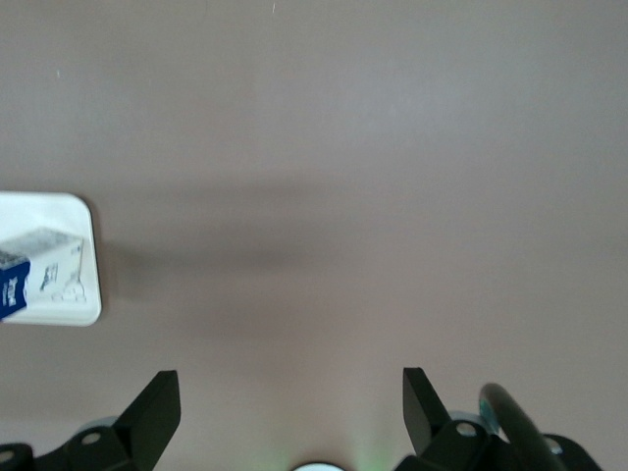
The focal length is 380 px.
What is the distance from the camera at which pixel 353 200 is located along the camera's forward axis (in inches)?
22.58

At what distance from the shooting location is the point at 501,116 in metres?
0.533

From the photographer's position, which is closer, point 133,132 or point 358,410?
point 133,132

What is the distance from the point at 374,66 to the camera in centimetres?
52.5

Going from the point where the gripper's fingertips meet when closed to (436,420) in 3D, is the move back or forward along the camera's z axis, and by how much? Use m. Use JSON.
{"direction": "back", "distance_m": 0.050}

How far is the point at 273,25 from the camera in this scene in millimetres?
518

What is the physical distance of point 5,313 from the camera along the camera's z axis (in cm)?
47.5

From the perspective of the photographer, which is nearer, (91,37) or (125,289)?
(91,37)

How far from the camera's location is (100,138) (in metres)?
0.569

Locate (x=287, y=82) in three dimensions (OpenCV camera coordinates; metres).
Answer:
(-0.040, -0.218, 0.536)

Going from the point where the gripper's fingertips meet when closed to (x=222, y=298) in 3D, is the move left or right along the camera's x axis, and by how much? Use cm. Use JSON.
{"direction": "left", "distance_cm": 14.4}

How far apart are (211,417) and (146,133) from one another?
50.0 centimetres

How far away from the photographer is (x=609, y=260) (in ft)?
1.890

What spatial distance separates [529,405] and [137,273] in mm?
699

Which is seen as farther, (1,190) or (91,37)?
(1,190)

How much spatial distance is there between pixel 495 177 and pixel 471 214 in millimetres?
63

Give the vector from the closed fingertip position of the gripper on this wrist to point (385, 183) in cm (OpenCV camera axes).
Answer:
(11.3, -14.0, 40.1)

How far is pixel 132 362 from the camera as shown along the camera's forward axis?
2.177ft

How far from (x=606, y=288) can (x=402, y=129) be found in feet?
1.340

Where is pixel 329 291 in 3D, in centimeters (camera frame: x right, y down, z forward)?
(2.1, 8.8, 61.2)

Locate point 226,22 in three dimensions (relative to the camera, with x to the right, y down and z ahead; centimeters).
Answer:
(-12.4, -29.7, 52.0)

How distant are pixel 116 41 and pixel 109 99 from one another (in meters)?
0.080

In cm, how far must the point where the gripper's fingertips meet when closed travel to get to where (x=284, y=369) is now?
51.8

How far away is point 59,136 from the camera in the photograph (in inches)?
22.49

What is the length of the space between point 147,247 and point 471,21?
0.579 meters
